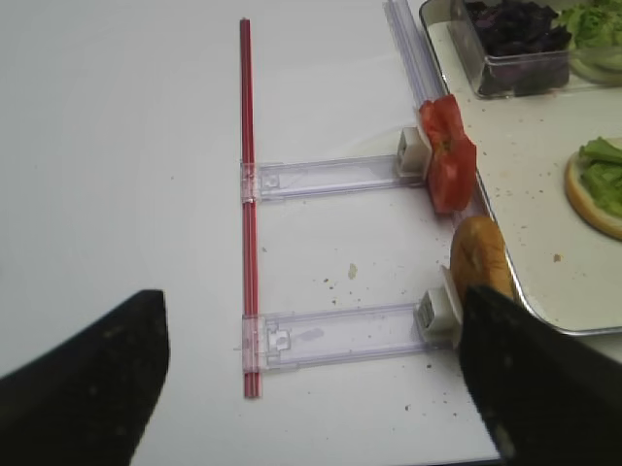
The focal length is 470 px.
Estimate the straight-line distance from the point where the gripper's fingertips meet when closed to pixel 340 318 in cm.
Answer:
22.4

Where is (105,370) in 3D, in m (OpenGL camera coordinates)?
(-0.038, -0.030, -0.089)

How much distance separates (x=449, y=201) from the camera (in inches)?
13.72

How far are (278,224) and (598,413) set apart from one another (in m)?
0.323

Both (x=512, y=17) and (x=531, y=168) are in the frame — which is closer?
(x=531, y=168)

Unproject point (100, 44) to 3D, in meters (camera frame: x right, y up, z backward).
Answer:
(-0.227, 0.179, -0.515)

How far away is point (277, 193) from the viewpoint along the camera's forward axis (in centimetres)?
40.1

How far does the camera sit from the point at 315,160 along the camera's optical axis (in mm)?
419

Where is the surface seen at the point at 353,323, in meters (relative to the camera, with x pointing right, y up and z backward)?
(0.029, -0.080, -0.336)

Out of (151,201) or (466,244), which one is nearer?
(466,244)

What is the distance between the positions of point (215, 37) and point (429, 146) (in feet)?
0.932

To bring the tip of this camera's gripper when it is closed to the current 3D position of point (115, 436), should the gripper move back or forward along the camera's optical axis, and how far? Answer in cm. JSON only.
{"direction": "back", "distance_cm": 2.9}

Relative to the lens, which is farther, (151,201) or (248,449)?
(151,201)

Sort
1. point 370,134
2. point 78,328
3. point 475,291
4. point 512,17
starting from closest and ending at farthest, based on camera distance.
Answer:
point 475,291 → point 78,328 → point 370,134 → point 512,17

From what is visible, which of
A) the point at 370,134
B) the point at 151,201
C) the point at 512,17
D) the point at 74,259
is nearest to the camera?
the point at 74,259

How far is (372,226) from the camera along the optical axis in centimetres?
38.0

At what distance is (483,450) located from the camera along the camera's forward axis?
0.290m

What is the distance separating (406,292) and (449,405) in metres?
0.079

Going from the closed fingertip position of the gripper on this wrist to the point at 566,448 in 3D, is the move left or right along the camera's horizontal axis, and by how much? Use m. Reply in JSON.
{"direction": "right", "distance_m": 0.039}

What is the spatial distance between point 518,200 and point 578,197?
0.042m

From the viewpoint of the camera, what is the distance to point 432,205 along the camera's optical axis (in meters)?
0.389

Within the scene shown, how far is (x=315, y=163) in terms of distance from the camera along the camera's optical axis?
0.417 metres

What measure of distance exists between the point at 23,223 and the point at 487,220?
0.356m

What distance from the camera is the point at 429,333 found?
1.029 ft

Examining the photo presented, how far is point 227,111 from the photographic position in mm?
455

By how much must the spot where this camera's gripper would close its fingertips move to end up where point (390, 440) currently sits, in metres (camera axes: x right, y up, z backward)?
(0.047, -0.114, -0.174)

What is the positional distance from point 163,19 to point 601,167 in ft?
1.504
